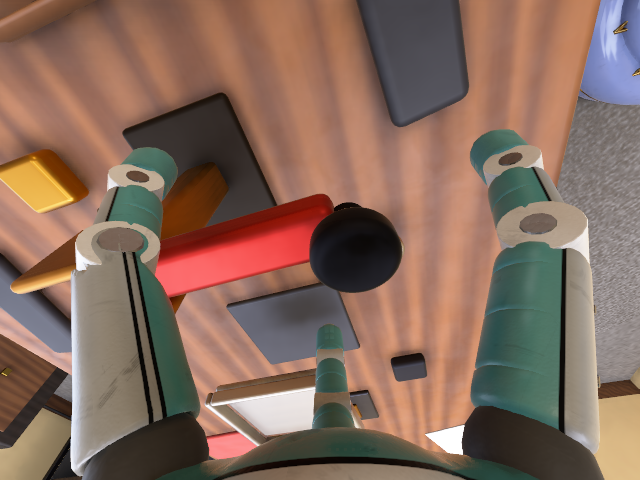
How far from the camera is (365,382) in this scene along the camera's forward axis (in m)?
0.442

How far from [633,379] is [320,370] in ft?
10.352

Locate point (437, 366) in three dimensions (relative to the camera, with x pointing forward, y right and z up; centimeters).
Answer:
(41.5, 18.8, -20.2)

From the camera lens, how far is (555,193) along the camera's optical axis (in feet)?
0.235

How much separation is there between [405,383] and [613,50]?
94.2 cm

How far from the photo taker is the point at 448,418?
53.3cm

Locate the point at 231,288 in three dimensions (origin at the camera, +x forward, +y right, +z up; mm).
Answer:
(307, -105, -58)

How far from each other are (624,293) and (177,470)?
2.223 metres

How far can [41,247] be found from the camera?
0.883ft

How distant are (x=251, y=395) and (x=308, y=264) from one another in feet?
0.437

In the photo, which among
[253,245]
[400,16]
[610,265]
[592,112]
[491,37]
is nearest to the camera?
[253,245]

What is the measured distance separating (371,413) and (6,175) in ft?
1.939

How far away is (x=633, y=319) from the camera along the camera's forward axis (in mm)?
1571

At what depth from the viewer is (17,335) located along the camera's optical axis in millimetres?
355

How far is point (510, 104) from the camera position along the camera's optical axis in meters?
0.197

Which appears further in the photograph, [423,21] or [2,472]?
[2,472]

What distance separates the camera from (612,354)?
1.794 metres

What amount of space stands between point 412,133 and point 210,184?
16.3 cm

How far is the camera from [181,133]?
19.7 centimetres

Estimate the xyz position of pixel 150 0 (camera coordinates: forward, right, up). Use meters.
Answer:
(0.161, -0.105, 0.149)

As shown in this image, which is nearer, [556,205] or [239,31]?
[556,205]

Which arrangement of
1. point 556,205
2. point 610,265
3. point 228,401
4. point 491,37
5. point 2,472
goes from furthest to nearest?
point 2,472, point 610,265, point 228,401, point 491,37, point 556,205

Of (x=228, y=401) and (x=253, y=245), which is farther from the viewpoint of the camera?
(x=228, y=401)
